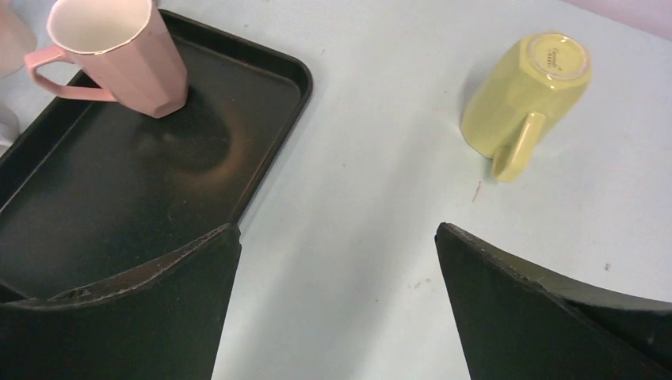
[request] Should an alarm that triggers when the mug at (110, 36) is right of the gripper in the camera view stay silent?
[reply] yes
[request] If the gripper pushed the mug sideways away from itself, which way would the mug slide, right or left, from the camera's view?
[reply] left
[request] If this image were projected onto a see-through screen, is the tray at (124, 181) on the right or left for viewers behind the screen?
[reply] right
